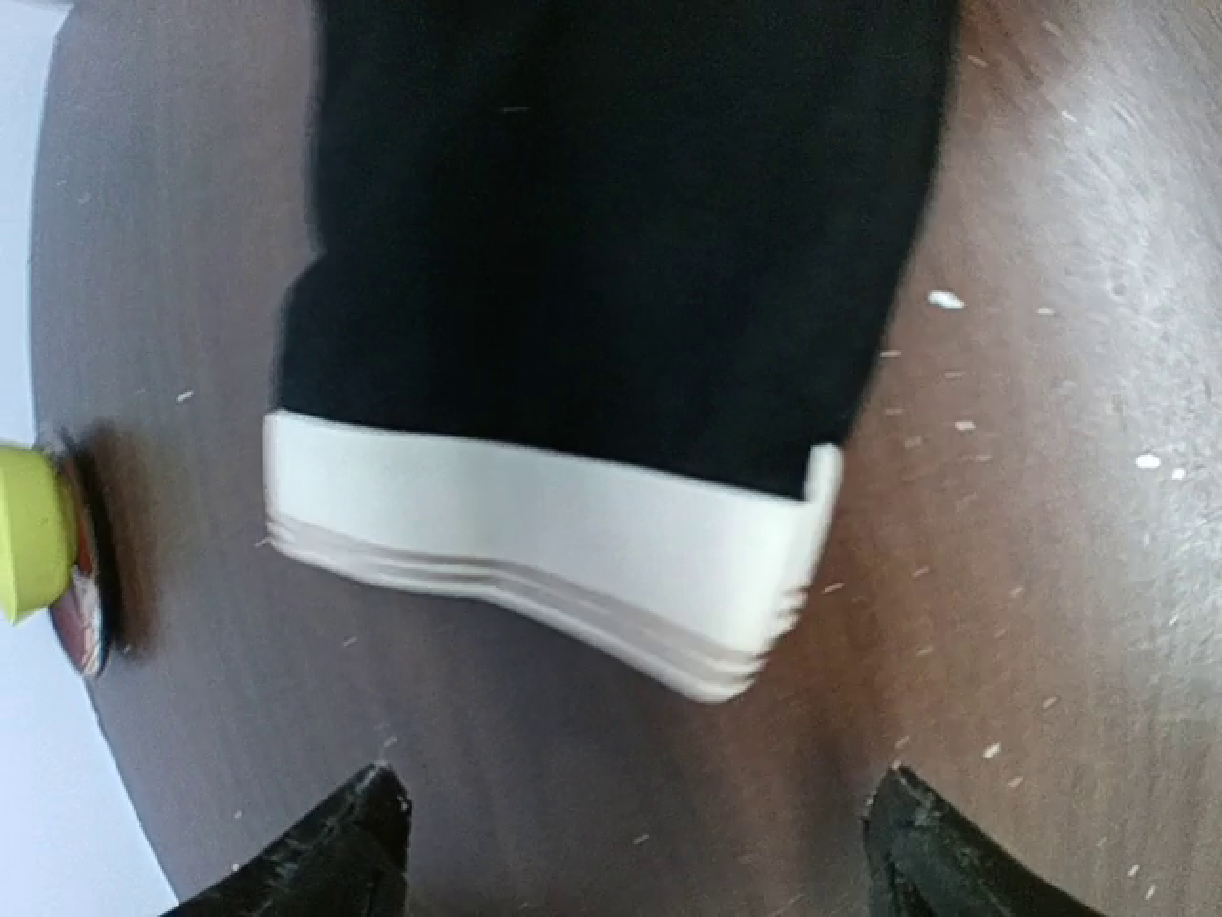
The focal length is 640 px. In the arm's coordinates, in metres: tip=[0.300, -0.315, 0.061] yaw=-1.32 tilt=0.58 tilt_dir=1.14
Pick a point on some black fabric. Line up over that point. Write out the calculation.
Black fabric: at (617, 228)
Spot straight below the gripper: (729, 705)
Error right in the picture ≈ -0.021 m
Error up in the picture ≈ 0.101 m
Picture right, in the arm's axes = (cos(yaw), sin(yaw)) = (cos(-1.32), sin(-1.32)) = (0.248, -0.969)
Picture up, in the arm's axes = (-sin(yaw), cos(yaw)) = (0.969, 0.248)
Move = error right * picture right + error up * picture up = -0.021 * (0.248, -0.969) + 0.101 * (0.969, 0.248) = (0.093, 0.045) m
New position = tip + move = (0.300, -0.315) + (0.093, 0.045) = (0.393, -0.270) m
Length of the move = sqrt(0.093^2 + 0.045^2) = 0.103 m
Already lined up (within 0.02 m)? 0.103 >= 0.02, so no
